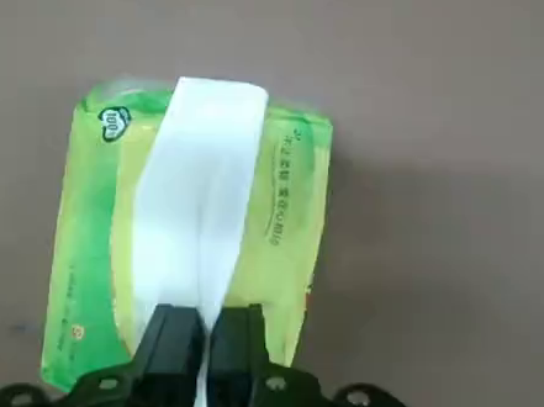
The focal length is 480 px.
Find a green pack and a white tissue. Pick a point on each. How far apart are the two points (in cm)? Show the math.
Green pack: at (93, 237), depth ≈ 18.3 cm
White tissue: at (197, 199), depth ≈ 16.6 cm
Difference in the image plane ≈ 4.5 cm
Depth difference = 18.3 − 16.6 = 1.7 cm
Total distance = √(difference in the image plane² + depth difference²) = √(4.5² + 1.7²) = 4.8 cm
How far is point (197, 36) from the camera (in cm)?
23.2
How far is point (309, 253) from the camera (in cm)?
19.2
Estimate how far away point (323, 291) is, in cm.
23.8
